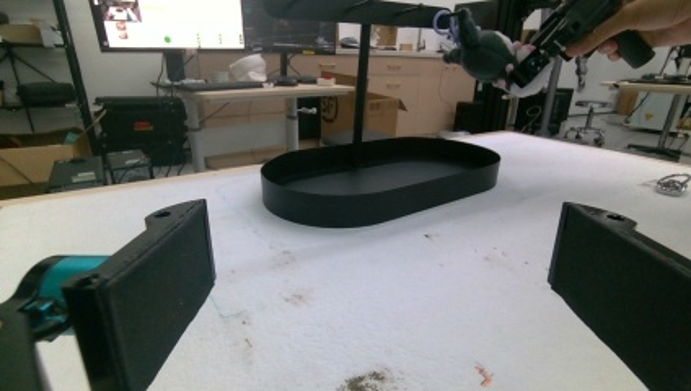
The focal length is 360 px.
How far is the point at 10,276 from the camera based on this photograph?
0.23 meters

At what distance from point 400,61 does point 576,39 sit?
2.82m

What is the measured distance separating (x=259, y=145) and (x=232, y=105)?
297 millimetres

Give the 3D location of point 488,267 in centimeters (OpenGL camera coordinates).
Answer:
(10.1, -5.1, -25.1)

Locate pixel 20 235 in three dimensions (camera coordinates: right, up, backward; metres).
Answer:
(-0.261, -0.032, -0.281)

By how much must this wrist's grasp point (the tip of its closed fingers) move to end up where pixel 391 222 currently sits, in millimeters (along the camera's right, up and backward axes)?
(32, -16, -203)

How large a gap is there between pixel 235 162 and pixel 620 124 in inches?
169.28

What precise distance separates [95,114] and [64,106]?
218 millimetres

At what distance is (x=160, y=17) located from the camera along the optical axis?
4.719 feet

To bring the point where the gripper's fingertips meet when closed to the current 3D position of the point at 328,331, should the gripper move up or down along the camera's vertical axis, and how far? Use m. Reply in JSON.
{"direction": "down", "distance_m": 0.066}

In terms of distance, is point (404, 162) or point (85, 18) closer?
point (404, 162)

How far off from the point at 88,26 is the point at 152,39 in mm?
1389

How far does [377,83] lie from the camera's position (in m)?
2.97

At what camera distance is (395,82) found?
3055 millimetres

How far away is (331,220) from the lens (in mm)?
300

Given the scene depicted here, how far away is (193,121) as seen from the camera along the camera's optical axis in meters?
1.69

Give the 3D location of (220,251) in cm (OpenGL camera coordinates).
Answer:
(-9.3, -4.2, -26.4)

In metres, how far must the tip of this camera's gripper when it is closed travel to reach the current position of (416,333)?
0.10

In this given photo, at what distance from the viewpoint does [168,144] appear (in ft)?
8.15

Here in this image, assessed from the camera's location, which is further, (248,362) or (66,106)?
(66,106)

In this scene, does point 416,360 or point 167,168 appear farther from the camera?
point 167,168

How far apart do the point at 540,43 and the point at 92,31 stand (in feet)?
9.58

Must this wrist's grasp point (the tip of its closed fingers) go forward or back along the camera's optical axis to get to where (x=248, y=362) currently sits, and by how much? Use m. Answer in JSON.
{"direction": "forward", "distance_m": 0.056}

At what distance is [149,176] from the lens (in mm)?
1539

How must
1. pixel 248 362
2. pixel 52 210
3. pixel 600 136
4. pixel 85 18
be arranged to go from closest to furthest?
pixel 248 362, pixel 52 210, pixel 85 18, pixel 600 136

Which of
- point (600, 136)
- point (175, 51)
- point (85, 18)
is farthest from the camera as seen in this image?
point (600, 136)

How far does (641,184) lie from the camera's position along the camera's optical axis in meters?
0.43
